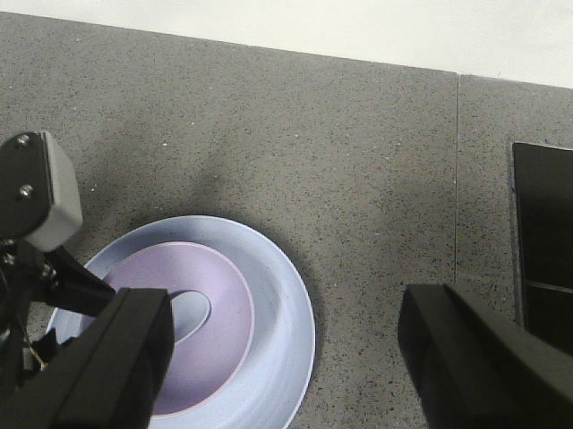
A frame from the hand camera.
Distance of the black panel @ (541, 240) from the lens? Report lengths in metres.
Roughly 0.441 metres.

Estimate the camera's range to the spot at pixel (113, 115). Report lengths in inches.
Somewhere near 21.1 inches.

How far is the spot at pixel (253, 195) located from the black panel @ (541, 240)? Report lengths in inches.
I get 11.5 inches.

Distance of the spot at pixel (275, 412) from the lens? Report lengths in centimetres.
Estimated at 34.9 centimetres.

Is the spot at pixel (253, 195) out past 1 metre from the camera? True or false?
False

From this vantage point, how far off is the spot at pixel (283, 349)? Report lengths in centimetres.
It's about 38.1 centimetres away.

